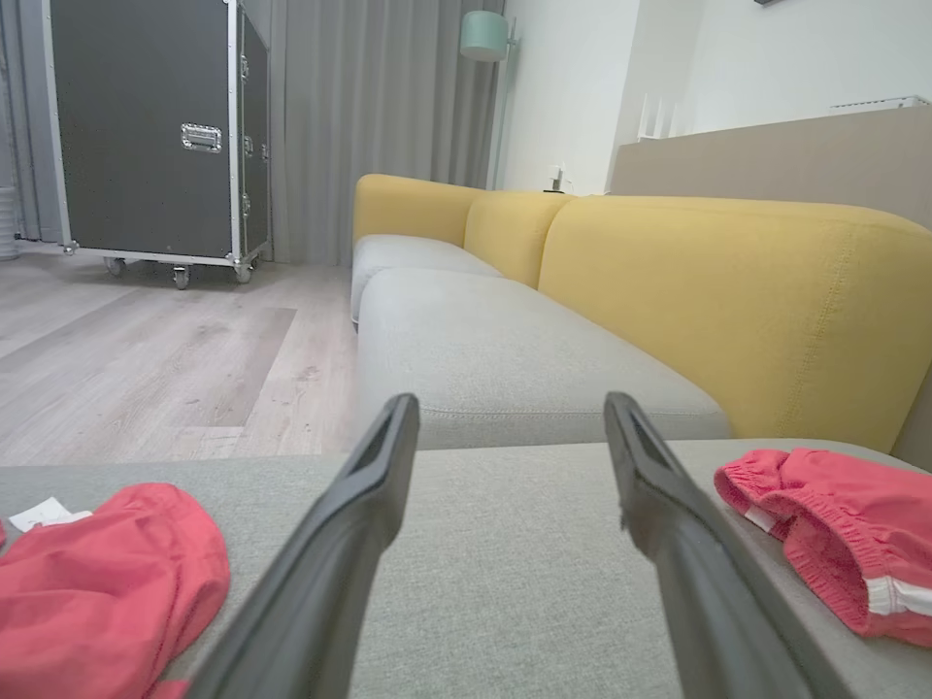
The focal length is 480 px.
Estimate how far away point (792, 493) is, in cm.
31.0
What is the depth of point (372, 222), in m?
2.63
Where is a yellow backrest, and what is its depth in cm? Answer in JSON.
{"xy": [782, 297], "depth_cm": 75.0}
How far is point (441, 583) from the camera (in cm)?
26.8
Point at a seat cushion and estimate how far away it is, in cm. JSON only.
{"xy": [510, 365], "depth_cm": 72.9}
